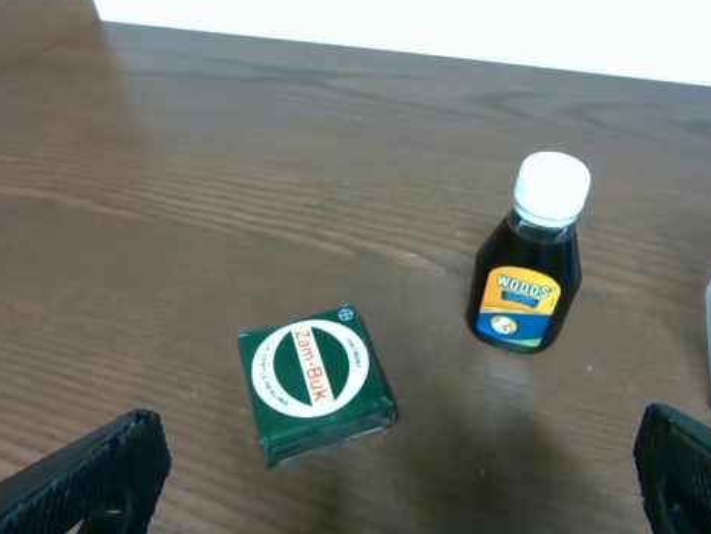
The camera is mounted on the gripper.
If your eyes travel down the frame, which of the white cap near 555,174 or the dark bottle near 527,258 is the final one they meet?
Answer: the dark bottle
A caption banner slides in from one edge of the photo. From which edge, top or bottom, must it come to cover the dark bottle near 527,258 before the white cap near 555,174?
Answer: bottom
For the slowest grab of the white cap near 555,174, should the gripper parked at the right or left edge of the picture be used?
Answer: left
